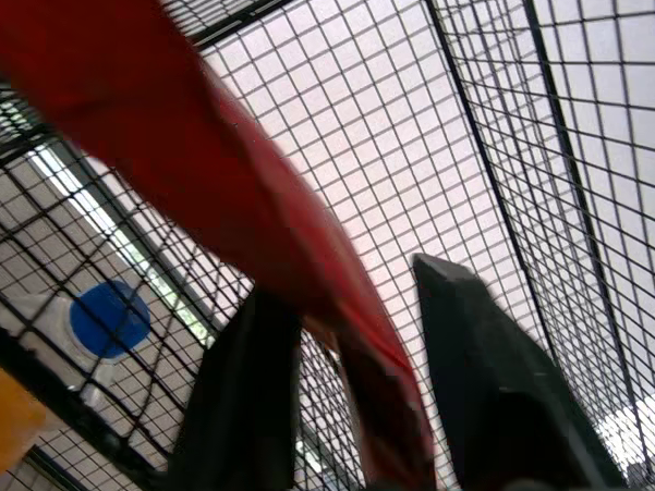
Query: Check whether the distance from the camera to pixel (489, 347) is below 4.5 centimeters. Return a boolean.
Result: false
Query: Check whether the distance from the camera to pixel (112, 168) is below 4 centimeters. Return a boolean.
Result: false
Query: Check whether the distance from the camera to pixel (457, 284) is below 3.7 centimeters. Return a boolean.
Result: false
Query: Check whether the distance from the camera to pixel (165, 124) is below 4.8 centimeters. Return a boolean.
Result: false
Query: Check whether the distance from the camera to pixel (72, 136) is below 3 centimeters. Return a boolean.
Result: false
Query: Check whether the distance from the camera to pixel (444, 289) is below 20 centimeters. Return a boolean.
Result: true
